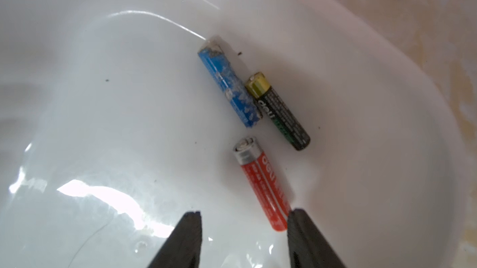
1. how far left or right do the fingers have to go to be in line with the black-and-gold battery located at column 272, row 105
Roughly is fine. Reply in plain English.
For the black-and-gold battery located at column 272, row 105: 14 millimeters to the right.
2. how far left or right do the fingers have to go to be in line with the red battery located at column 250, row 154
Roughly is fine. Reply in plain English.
For the red battery located at column 250, row 154: 3 millimeters to the right.
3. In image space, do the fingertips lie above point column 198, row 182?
No.
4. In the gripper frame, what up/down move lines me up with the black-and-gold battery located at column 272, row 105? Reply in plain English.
The TCP, moving up or down in the gripper frame to center on the black-and-gold battery located at column 272, row 105, needs to go 36 millimeters up.
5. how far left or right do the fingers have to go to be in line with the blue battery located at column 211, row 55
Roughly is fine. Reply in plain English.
For the blue battery located at column 211, row 55: 15 millimeters to the left.
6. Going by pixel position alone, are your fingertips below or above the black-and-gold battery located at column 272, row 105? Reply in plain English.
The fingertips appear below the black-and-gold battery located at column 272, row 105 in the image.
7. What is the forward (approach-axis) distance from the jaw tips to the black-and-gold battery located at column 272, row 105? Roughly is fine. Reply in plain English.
Looks like 36 millimeters.
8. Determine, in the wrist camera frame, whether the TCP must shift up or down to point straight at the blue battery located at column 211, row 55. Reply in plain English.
Head up to aim at the blue battery located at column 211, row 55.
